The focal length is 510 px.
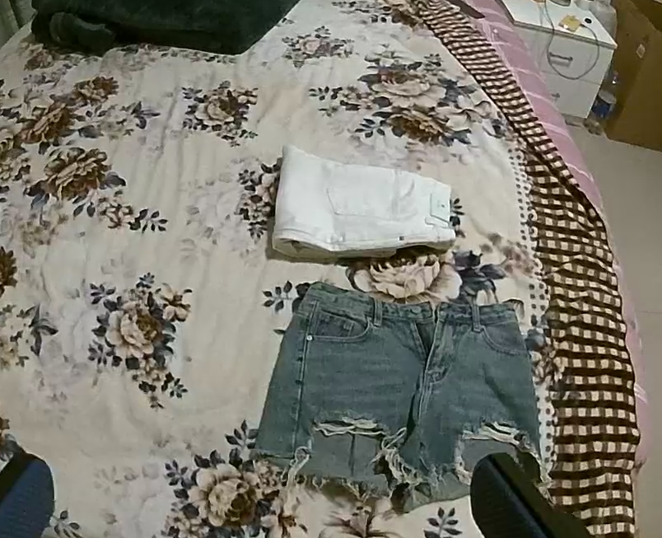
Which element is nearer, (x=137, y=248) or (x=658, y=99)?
(x=137, y=248)

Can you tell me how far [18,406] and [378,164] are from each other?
34.86 inches

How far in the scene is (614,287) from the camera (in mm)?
928

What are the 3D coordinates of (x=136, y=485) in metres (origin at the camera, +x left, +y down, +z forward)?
(0.306, 0.348, 0.708)

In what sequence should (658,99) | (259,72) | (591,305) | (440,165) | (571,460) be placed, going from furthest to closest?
(658,99) > (259,72) > (440,165) > (591,305) > (571,460)

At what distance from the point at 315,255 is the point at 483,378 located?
0.379 m

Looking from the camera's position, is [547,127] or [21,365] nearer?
[21,365]

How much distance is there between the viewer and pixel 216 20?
1.331 meters

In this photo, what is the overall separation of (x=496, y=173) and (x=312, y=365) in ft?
2.046

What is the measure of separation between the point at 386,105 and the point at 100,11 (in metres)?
0.922

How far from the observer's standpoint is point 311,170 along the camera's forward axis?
102.4 cm

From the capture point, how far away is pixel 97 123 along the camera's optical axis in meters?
1.164

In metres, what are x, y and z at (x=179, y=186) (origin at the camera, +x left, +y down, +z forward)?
(0.325, -0.182, 1.045)

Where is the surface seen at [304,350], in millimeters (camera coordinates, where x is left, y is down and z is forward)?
(44, 137, 839)

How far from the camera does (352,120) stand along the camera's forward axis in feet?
3.916

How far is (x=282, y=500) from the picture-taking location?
72.0 centimetres

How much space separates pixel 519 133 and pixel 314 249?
0.657m

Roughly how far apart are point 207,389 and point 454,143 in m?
0.792

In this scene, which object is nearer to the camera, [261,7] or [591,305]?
[591,305]

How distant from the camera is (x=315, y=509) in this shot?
71.5 centimetres

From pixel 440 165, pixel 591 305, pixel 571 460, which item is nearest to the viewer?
pixel 571 460

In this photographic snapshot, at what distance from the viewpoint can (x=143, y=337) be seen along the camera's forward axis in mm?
835

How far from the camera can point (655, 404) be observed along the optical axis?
1.335 m
